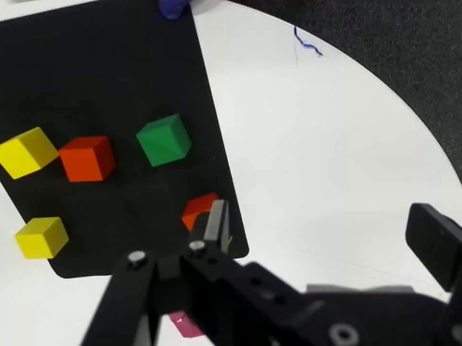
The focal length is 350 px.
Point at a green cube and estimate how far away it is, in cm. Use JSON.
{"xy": [164, 141], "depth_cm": 44.6}
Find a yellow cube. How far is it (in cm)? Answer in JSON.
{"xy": [24, 152], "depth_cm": 46.5}
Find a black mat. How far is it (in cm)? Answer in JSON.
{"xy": [108, 96], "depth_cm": 47.7}
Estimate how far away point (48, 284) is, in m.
0.647
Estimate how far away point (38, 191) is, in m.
0.550
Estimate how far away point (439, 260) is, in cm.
14.2
